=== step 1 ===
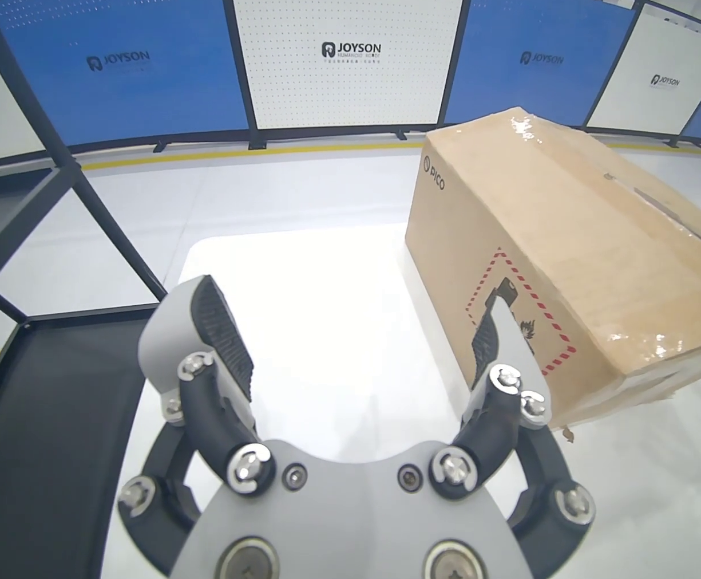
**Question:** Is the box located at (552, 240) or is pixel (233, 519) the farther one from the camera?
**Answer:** box located at (552, 240)

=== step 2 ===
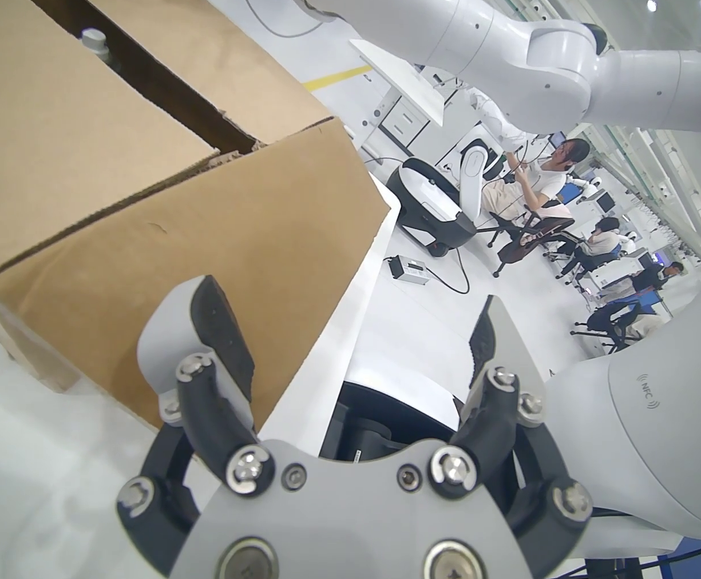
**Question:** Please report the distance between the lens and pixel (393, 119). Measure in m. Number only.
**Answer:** 2.80

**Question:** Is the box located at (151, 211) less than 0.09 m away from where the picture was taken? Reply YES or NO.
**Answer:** NO

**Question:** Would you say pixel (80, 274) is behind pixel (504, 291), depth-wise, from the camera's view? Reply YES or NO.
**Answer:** NO

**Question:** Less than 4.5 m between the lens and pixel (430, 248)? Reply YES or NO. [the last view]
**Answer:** YES

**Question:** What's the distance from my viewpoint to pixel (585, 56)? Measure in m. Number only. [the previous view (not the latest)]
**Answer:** 1.96

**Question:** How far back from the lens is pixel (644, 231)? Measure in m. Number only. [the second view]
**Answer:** 3.86

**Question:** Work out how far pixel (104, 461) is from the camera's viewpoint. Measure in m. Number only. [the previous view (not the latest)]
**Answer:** 0.44

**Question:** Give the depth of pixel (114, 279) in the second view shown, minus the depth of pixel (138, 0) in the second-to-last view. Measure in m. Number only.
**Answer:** -1.26

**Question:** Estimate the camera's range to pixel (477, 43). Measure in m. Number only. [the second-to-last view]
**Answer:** 1.85

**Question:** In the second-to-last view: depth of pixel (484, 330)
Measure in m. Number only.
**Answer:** 0.11

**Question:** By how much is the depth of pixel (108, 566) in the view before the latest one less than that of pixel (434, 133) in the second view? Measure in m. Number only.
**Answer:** 2.59

